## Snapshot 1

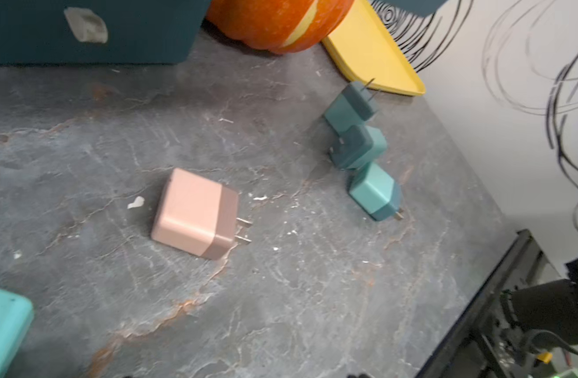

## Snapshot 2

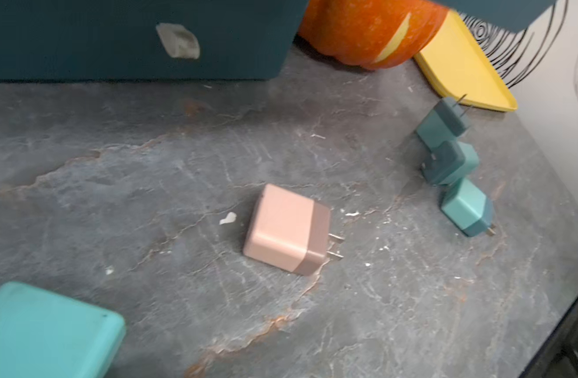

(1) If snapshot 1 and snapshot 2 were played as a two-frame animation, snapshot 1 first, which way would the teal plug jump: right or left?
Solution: Right
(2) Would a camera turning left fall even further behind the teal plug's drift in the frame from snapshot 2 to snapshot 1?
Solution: No
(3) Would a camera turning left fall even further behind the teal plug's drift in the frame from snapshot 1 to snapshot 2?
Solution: Yes
